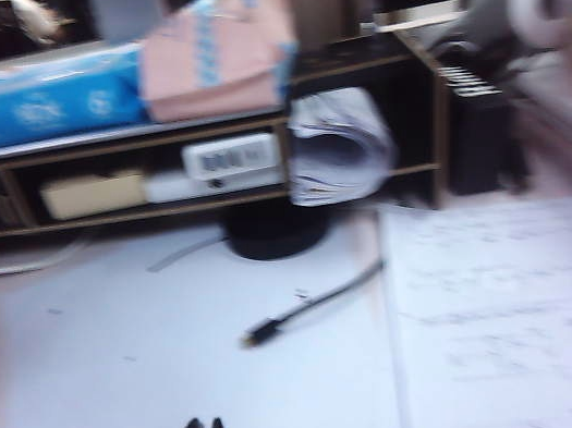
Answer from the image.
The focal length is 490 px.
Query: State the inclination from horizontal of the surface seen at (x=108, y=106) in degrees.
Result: 88
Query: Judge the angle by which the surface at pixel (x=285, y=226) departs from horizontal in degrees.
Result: 1
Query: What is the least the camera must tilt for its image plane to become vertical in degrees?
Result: 29
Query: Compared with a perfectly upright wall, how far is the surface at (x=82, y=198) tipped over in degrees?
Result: 1
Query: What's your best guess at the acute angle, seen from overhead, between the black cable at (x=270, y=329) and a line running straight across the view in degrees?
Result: 35
